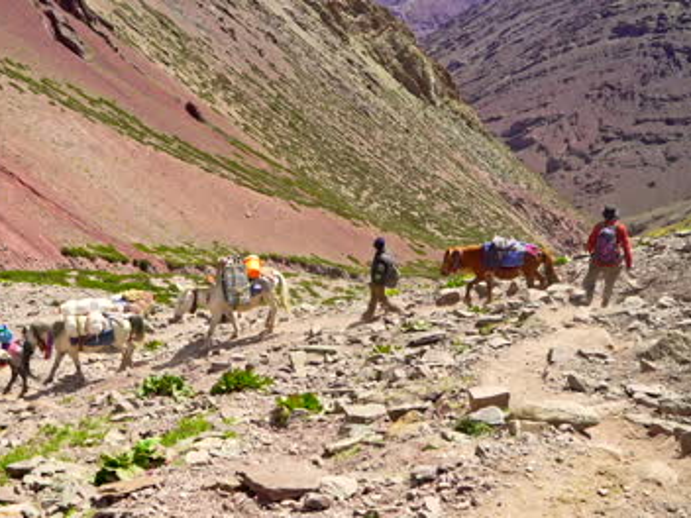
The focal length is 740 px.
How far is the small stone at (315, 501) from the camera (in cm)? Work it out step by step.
Edge pixels: (301, 502), (332, 502)
Physical span ≈ 33.2 cm
Apparent span = 332 − 301 = 31 px
Distance = focal length × physical span ÷ apparent span = 740 × 33.2 ÷ 31 = 792.5 cm
